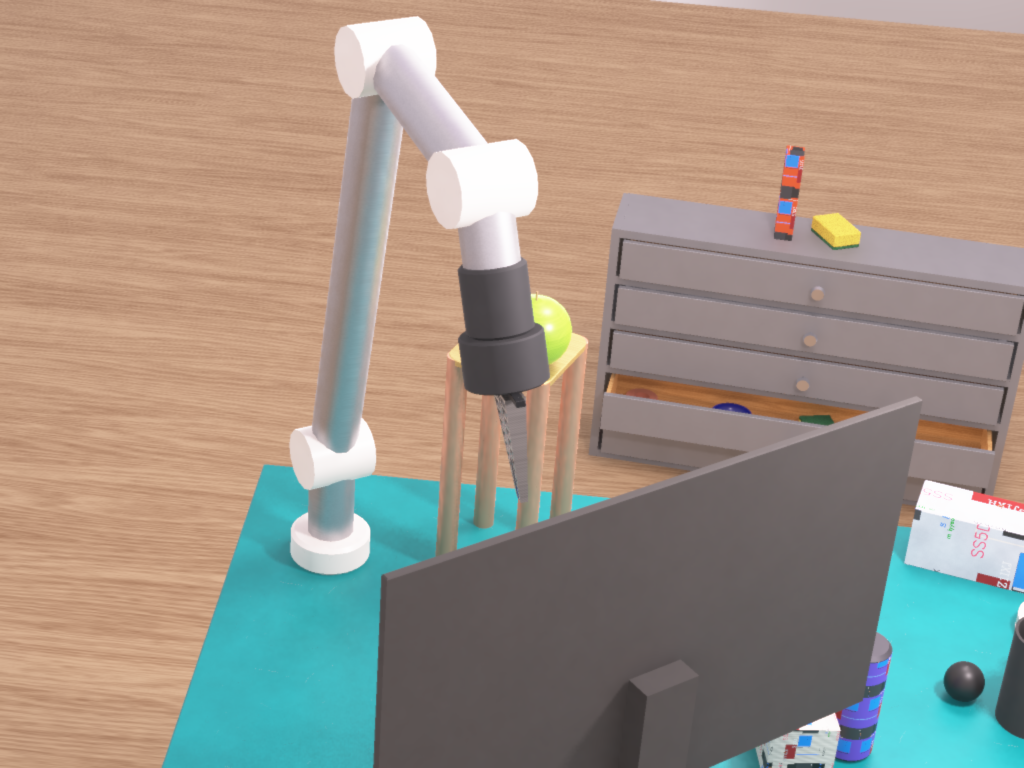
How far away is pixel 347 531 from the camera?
2236 mm

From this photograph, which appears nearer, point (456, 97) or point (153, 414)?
point (153, 414)

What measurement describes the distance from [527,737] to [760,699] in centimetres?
26.9

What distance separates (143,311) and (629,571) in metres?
3.10

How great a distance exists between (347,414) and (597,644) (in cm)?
59.5

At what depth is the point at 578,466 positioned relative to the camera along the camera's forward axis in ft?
13.47

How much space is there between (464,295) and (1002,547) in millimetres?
842

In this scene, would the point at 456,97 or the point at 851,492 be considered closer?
the point at 851,492

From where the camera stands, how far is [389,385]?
433.4 cm

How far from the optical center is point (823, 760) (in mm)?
1977

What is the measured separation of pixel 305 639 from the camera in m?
2.13

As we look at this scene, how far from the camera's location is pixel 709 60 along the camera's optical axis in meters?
6.14

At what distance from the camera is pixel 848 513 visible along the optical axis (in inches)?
68.51

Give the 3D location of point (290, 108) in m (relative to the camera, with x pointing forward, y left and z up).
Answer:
(5.602, 0.620, 0.771)

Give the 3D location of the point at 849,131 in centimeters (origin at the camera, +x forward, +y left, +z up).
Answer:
(573.2, -96.6, 72.3)

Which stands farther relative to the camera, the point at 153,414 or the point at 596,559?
the point at 153,414

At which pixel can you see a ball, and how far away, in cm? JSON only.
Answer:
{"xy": [964, 681], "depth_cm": 209.3}

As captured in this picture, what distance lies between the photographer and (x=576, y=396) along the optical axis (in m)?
2.20
